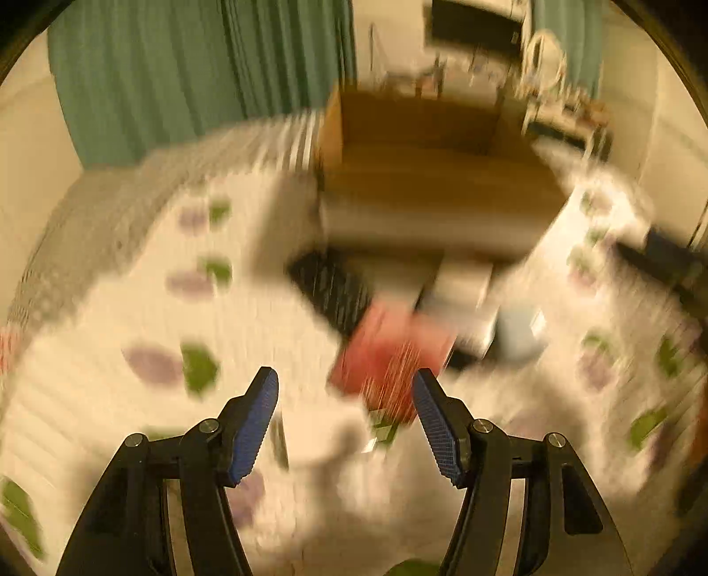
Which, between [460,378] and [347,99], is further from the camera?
[347,99]

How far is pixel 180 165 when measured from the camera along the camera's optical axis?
356mm

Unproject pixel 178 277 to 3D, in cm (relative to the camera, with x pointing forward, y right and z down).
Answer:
(21.8, -15.4, -2.4)

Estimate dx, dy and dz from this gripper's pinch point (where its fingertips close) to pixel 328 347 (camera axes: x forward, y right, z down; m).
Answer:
(0.072, -0.012, -0.001)

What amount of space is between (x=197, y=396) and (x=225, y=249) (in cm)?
15.4

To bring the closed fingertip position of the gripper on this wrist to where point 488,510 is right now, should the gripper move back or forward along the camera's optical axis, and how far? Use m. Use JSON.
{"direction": "back", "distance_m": 0.089}

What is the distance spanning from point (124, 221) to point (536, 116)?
85.18 inches

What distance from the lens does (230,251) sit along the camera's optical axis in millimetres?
251

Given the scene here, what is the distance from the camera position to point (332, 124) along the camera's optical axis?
0.221 metres

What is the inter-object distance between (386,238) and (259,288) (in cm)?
11.8

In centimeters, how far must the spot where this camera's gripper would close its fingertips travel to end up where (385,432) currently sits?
6.7

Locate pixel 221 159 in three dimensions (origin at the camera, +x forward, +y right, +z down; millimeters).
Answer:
(349, -192, -222)

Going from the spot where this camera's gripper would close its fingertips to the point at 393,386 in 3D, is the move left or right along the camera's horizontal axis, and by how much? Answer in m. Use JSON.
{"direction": "right", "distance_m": 0.033}

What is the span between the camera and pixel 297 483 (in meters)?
0.142

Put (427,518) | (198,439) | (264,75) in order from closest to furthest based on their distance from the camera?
1. (198,439)
2. (427,518)
3. (264,75)

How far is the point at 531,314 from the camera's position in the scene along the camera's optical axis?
0.199 metres

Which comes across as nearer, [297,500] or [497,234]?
[297,500]

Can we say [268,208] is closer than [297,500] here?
No

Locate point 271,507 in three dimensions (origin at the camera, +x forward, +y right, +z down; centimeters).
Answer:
(12.8, -4.5, 12.6)

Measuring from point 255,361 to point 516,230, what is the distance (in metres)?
0.241

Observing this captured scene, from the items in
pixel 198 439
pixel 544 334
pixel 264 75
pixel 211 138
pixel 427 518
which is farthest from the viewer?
pixel 264 75

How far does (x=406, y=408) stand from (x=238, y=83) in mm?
2338

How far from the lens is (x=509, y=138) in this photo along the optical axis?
23.8 centimetres

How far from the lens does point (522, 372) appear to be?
18.1 cm

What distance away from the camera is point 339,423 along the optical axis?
0.550 feet

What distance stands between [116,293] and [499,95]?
242.5 centimetres

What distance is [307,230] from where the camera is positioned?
0.268 m
